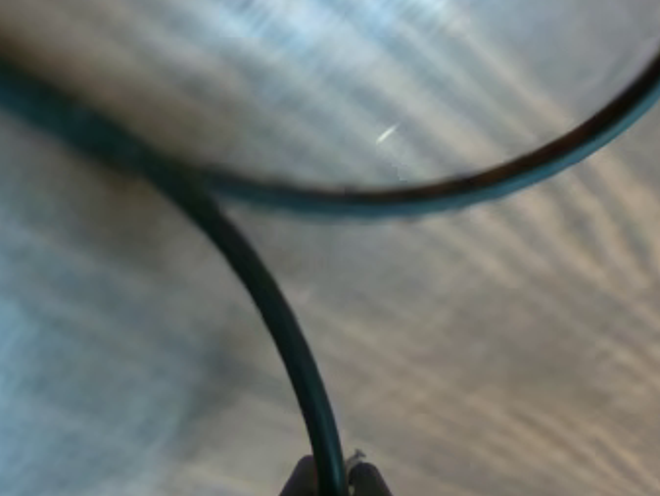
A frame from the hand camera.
Operator: Estimate how far from the lens pixel [394, 212] is.
A: 8 inches
B: 4 inches
Robot: B
Operator: How far away from the viewer does pixel [659, 267] sit?
A: 10 inches
B: 5 inches
C: 20 inches
D: 39 inches
Robot: B
Operator: Pixel [288, 79] is how far from the camera?
A: 4 inches
B: 16 inches
C: 8 inches
D: 2 inches
Robot: A
Operator: Find out if pixel [18, 249] is farther than 2 inches from the camera
A: No
B: Yes
Robot: B
